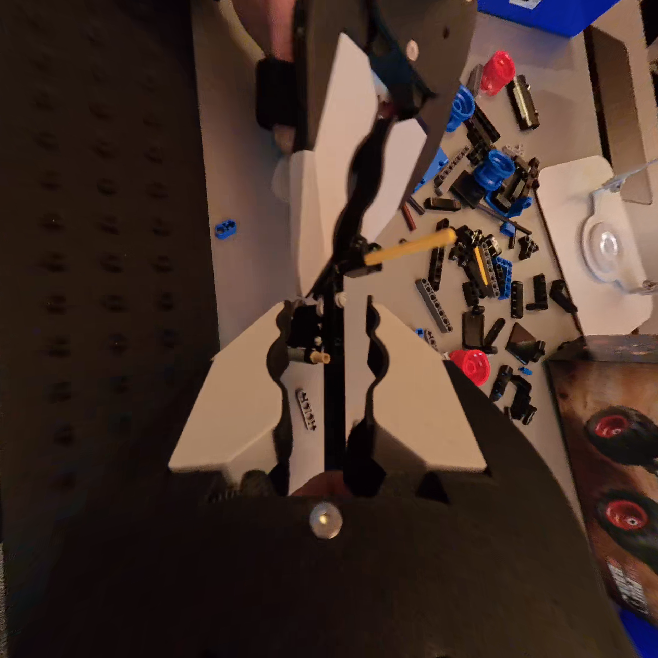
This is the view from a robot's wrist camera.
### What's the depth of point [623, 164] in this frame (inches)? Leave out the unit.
15.3

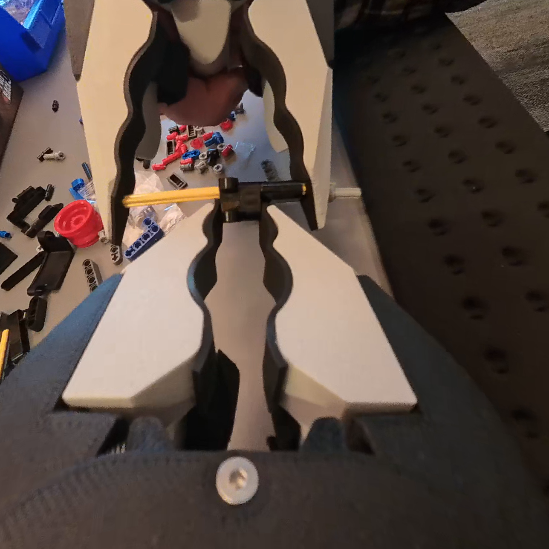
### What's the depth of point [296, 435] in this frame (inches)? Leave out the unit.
6.5

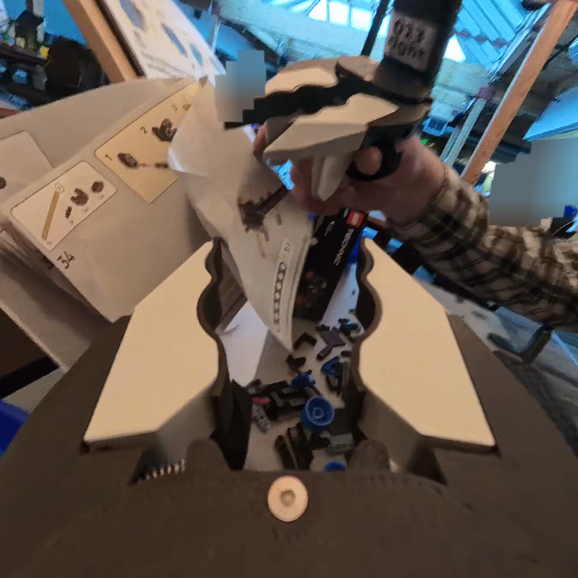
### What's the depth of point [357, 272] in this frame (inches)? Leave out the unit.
4.9

